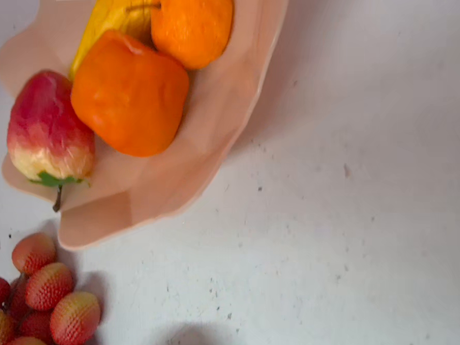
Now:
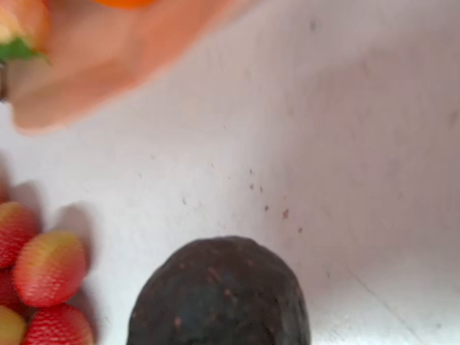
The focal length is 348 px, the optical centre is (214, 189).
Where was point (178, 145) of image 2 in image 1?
[168, 248]
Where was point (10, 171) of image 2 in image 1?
[61, 236]
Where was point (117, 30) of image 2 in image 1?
[136, 165]
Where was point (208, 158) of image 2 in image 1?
[186, 262]
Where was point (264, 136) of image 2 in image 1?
[222, 257]
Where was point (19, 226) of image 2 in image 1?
[60, 283]
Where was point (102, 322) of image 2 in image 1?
out of view
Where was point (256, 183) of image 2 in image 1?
[214, 289]
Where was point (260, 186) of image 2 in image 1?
[216, 292]
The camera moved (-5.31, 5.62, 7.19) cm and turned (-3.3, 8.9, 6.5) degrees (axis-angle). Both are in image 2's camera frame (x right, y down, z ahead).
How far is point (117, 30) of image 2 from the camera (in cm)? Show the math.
Match in image 1: (136, 165)
Lens distortion: small, but non-square pixels can throw off triangulation
Depth ≈ 18.6 cm
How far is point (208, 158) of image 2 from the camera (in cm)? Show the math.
Match in image 1: (186, 262)
Lens distortion: small, but non-square pixels can throw off triangulation
Depth ≈ 18.5 cm
